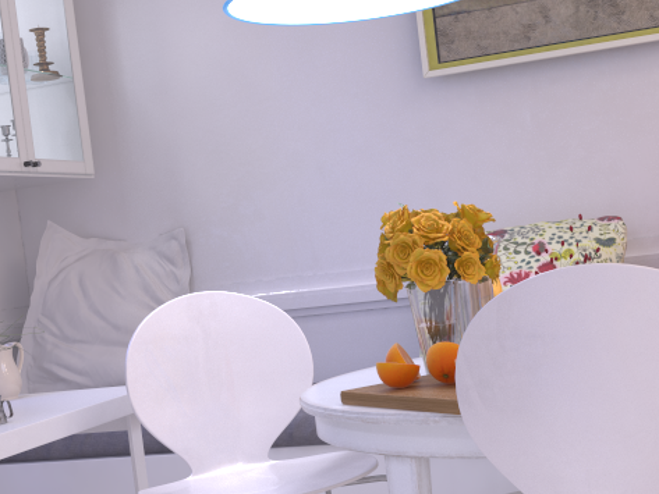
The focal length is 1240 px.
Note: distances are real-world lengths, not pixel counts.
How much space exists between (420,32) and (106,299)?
1.35m

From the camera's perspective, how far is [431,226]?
89.1 inches

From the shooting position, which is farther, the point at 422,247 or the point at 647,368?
the point at 422,247

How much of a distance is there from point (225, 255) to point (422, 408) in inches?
89.2

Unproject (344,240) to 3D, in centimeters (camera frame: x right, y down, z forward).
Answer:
(5, -2, 403)

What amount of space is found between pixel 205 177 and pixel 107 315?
57 centimetres

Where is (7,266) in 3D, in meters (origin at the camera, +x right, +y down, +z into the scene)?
(-1.12, 0.07, 4.30)

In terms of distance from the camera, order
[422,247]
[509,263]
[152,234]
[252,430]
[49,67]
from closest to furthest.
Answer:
[422,247]
[252,430]
[509,263]
[49,67]
[152,234]

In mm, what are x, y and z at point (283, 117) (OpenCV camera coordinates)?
(-151, -424, 4080)

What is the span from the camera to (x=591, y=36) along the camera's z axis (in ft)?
12.1

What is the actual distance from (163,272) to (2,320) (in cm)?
58

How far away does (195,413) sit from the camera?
2.73 m

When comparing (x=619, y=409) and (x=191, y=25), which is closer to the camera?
(x=619, y=409)

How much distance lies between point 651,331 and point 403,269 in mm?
635

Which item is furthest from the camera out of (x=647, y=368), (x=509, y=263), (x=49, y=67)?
(x=49, y=67)

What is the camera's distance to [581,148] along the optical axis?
12.4 ft

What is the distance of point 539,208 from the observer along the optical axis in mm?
3823

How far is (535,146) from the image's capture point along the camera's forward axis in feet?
12.5

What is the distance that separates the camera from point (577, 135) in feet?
12.4

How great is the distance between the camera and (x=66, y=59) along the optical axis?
4.08 meters

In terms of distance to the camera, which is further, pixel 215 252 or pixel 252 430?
pixel 215 252

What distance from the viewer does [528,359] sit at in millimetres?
1767

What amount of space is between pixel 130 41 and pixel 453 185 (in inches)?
48.5
